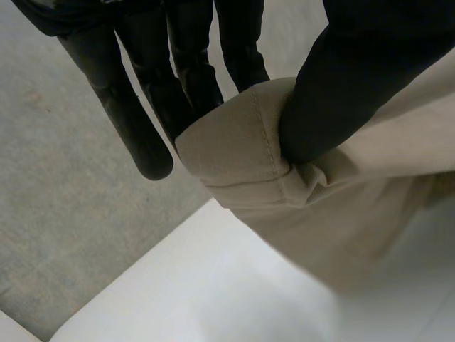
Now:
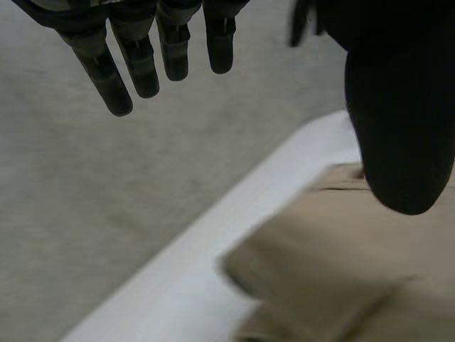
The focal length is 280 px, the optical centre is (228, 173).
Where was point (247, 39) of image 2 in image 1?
out of view
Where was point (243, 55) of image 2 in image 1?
out of view
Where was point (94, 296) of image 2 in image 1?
[204, 194]
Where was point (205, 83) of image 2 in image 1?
[290, 16]
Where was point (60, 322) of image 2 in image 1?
[183, 209]
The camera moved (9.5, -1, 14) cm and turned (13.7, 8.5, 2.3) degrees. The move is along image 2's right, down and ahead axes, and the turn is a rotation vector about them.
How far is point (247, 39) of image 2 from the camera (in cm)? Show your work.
Match in image 1: out of view, so can't triangulate
Depth ≈ 80.9 cm
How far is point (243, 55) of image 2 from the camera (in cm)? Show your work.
Match in image 1: out of view, so can't triangulate
Depth ≈ 79.4 cm
